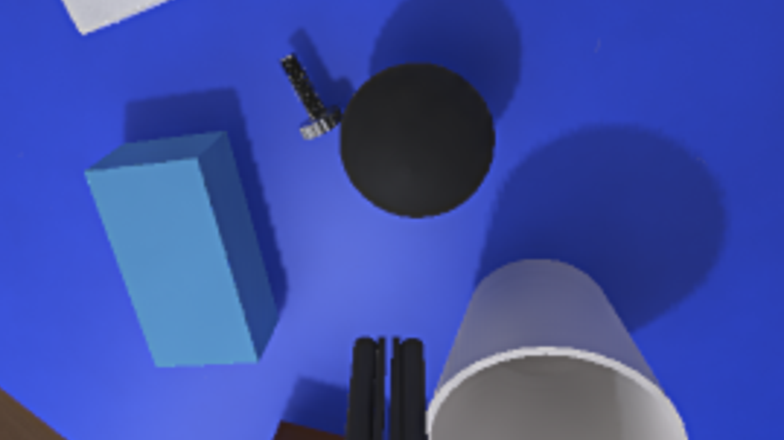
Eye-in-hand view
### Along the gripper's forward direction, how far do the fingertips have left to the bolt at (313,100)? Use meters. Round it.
0.15 m

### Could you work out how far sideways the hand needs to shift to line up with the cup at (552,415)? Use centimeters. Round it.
7 cm to the right

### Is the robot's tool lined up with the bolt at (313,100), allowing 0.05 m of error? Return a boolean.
true

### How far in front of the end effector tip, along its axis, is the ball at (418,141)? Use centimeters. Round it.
10 cm

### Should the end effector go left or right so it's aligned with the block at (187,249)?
left

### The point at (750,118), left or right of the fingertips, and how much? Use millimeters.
133 mm to the right

